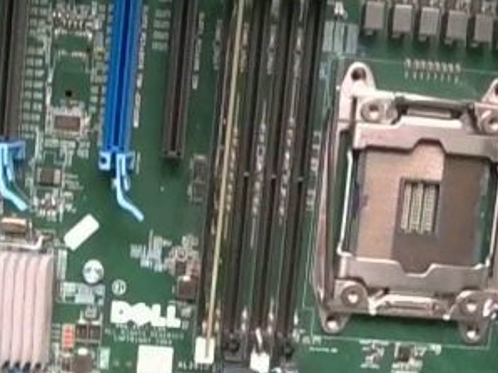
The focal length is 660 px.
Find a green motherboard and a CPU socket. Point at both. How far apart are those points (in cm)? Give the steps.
Green motherboard: at (131, 368), depth ≈ 25.2 cm
CPU socket: at (416, 214), depth ≈ 25.2 cm
Gap in the image plane ≈ 12.4 cm
Depth gap = 25.2 − 25.2 = 0.0 cm
Total distance = √(gap in the image plane² + depth gap²) = √(12.4² + 0.0²) = 12.4 cm
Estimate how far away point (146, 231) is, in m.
0.249
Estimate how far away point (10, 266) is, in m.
0.238
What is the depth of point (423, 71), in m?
0.250
